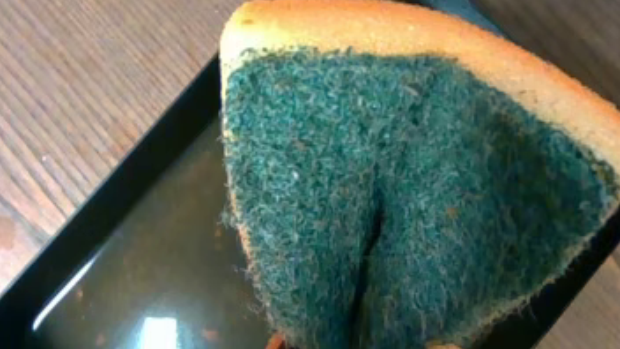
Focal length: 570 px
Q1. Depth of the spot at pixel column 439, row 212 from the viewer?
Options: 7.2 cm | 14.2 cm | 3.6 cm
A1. 7.2 cm

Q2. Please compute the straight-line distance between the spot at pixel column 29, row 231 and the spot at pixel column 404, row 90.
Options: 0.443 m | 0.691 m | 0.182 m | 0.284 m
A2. 0.284 m

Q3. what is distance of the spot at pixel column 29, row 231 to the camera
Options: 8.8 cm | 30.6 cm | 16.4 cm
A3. 30.6 cm

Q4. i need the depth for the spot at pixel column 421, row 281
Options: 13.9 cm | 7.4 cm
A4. 7.4 cm

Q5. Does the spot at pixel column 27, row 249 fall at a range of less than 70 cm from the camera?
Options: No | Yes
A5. Yes

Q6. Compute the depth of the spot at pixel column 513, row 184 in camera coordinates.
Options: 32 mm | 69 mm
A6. 69 mm

